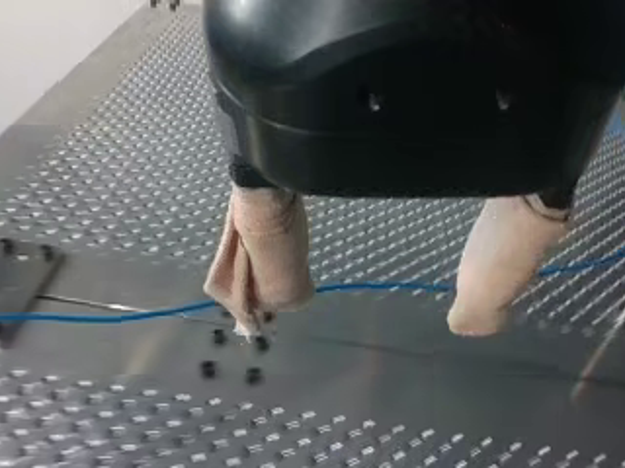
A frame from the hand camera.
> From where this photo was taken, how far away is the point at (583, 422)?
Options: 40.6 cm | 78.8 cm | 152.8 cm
40.6 cm
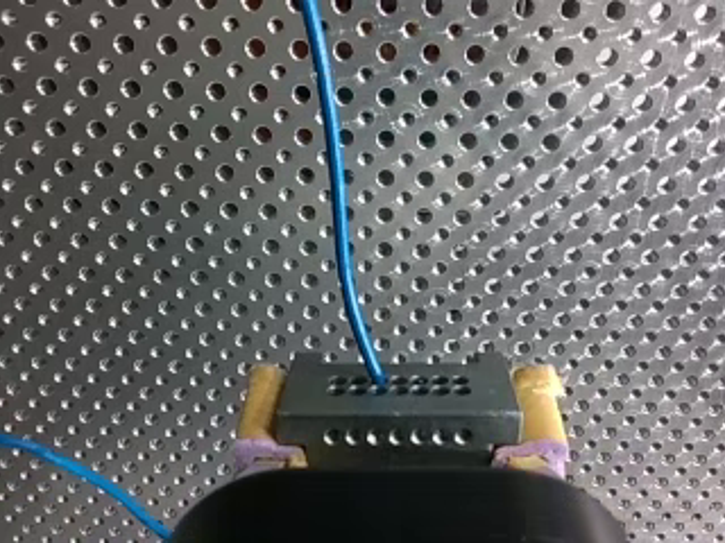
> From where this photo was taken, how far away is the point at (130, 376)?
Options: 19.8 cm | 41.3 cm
41.3 cm
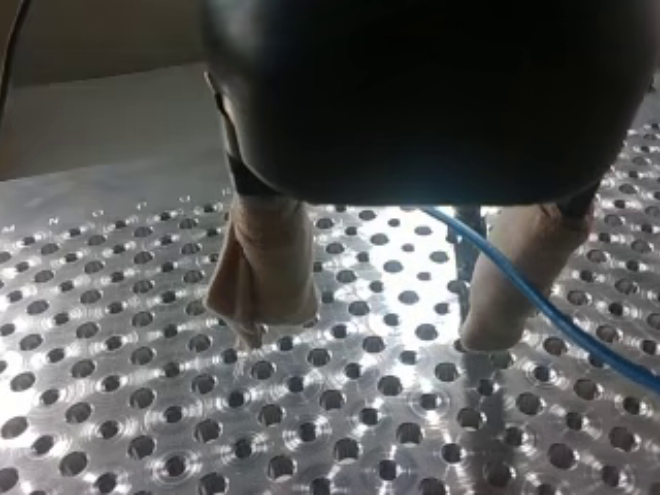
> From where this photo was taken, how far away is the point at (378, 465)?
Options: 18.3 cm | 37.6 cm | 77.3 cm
18.3 cm
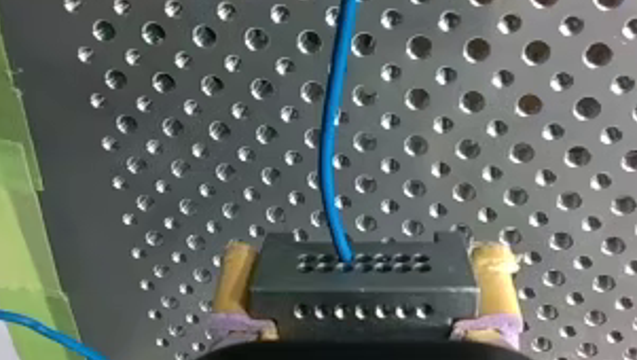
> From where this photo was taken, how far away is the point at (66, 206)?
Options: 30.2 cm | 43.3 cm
30.2 cm
